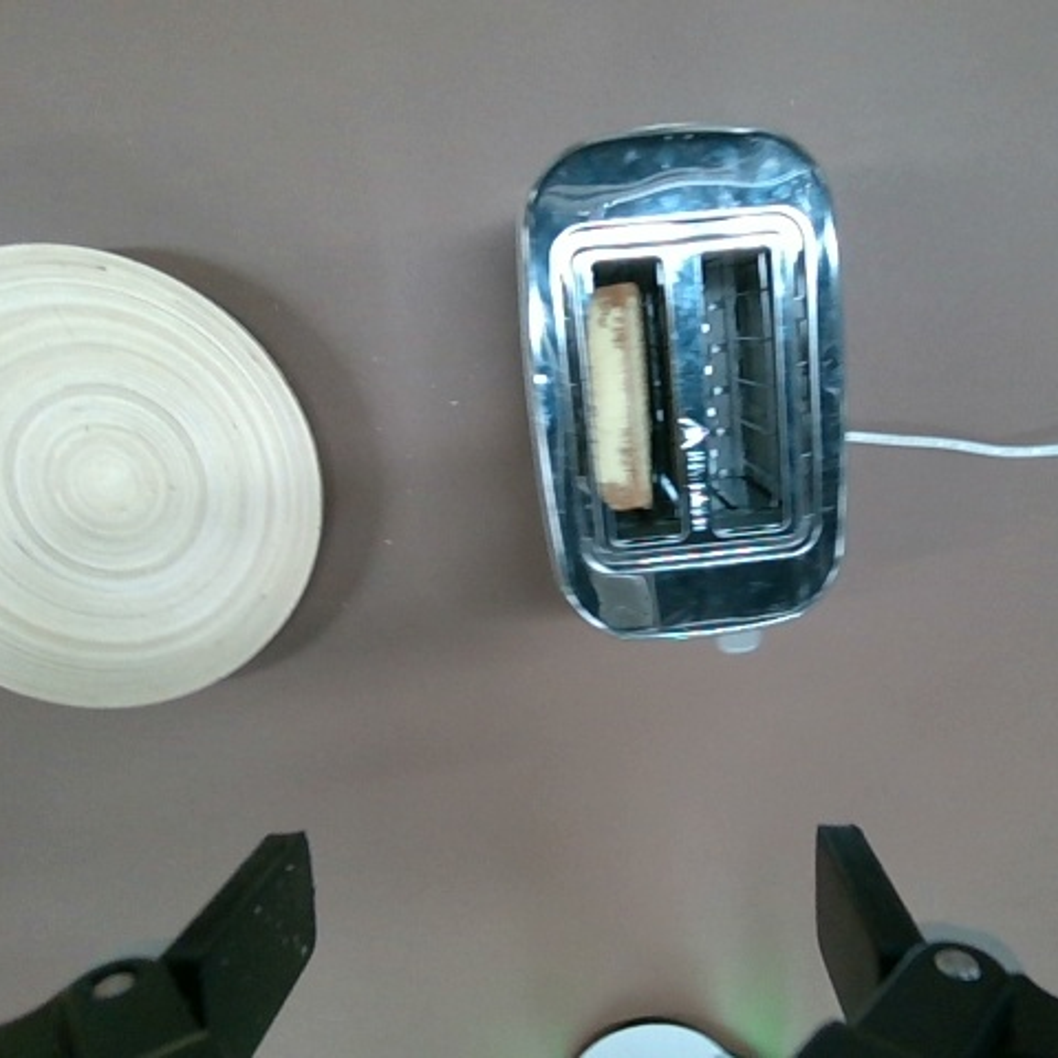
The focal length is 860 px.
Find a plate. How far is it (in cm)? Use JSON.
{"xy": [120, 486], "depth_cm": 56.9}
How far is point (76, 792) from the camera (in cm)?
63.4
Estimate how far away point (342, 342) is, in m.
0.573
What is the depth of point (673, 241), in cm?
39.8
